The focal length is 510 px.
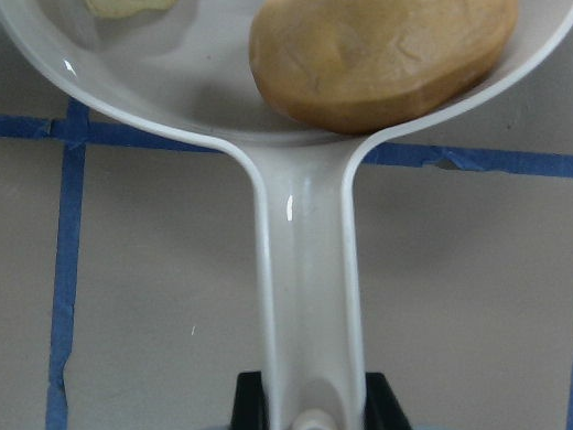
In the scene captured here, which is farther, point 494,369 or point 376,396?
point 494,369

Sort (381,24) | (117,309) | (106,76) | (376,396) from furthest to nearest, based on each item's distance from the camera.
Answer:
(117,309)
(106,76)
(381,24)
(376,396)

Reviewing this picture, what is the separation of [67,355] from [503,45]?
224 millimetres

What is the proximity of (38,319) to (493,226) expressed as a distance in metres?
0.219

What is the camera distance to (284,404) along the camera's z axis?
0.469 ft

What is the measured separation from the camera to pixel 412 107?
0.556ft

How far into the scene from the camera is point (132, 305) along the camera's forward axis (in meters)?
0.240

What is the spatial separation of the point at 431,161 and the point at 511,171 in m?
0.038

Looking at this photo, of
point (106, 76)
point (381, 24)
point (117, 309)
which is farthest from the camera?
point (117, 309)

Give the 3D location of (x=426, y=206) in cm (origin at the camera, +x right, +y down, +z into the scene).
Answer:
(6.6, -0.4, 24.4)

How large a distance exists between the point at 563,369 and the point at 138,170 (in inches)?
8.72

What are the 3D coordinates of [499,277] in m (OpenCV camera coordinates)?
(0.100, 0.029, 0.243)

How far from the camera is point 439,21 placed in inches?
6.42

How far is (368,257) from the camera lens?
0.796 ft

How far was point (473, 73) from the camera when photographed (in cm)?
17.2

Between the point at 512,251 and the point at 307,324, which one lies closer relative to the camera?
the point at 307,324

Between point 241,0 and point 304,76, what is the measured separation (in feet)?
0.245

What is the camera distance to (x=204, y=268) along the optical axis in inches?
9.50

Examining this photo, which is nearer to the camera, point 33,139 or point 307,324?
point 307,324

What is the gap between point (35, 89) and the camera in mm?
243

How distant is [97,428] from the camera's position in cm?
23.8

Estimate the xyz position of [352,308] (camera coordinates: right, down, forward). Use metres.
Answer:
(0.019, 0.027, 0.148)

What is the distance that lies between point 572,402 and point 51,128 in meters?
0.278
